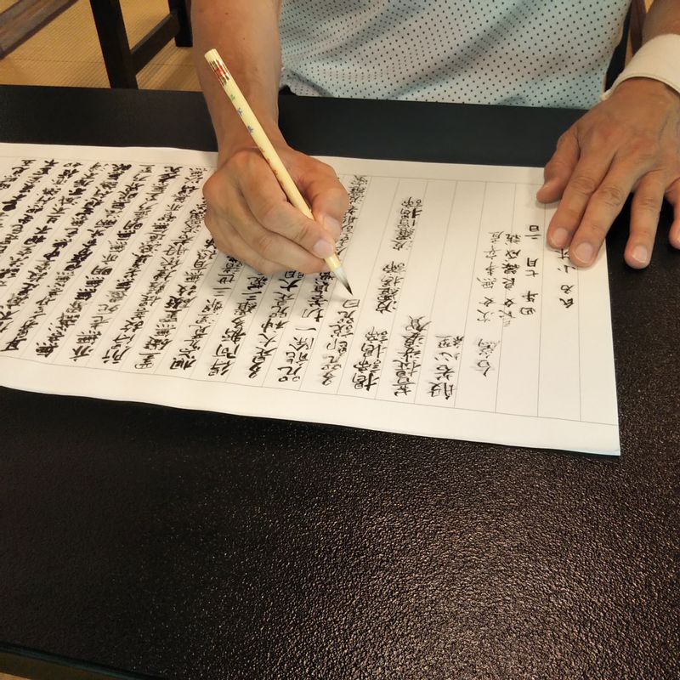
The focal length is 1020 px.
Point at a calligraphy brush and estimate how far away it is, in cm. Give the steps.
Position in the image: (268, 150)
Edges: (208, 51), (351, 292)
Size in pixels = √((351 - 208)² + (292 - 51)²) = 280 px
Real size ≈ 17.5 cm
Distance = focal length × real size / size in pixels = 1020 × 17.5 / 280 = 63.8 cm
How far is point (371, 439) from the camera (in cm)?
56.3
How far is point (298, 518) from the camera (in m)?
0.534
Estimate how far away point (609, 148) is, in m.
0.702
